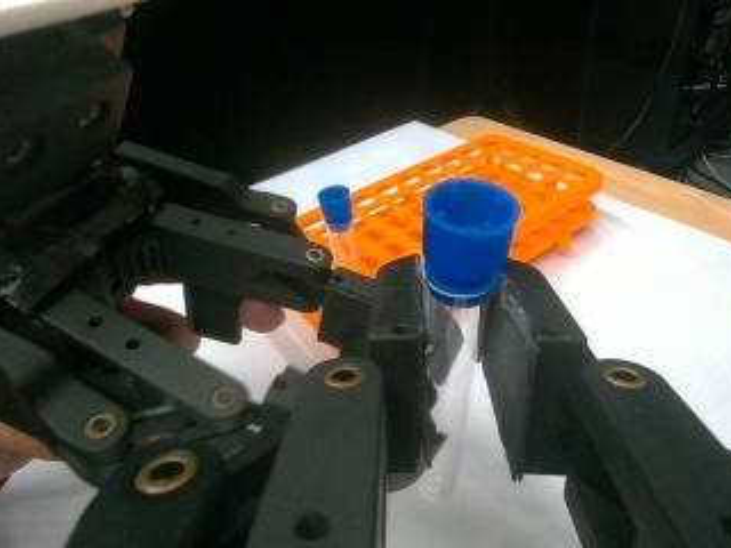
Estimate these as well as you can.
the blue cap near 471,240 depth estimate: 7.4 cm
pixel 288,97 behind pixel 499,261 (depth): 104.8 cm
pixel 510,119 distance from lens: 155.5 cm
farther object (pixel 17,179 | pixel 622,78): pixel 622,78
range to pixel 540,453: 7.7 cm
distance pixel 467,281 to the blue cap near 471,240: 0.9 cm
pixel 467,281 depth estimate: 8.0 cm
